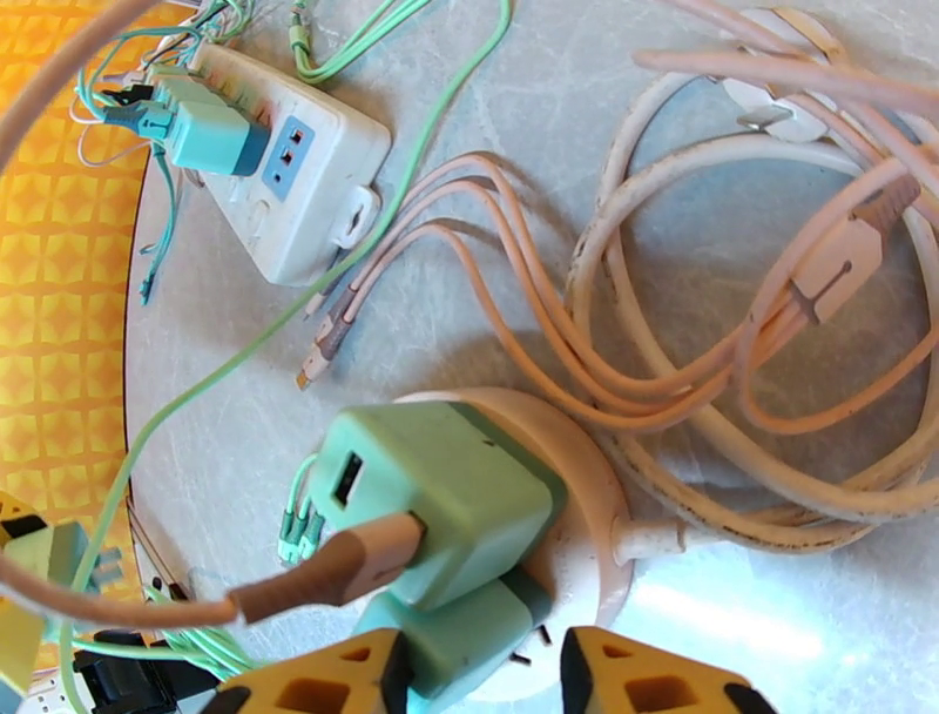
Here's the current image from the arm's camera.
Someone who gets it right says the power strip at column 308, row 204 is on which side of the gripper in the camera view, left or right? -> left
If someone wrongly assumed the power strip at column 308, row 204 and the plug at column 438, row 462 were equally far from the camera, would they underestimate or overestimate how big the plug at column 438, row 462 is compared with the power strip at column 308, row 204? -> overestimate
Which side of the power strip at column 308, row 204 is its near side to the gripper, left or right, as the camera sees it? -> right
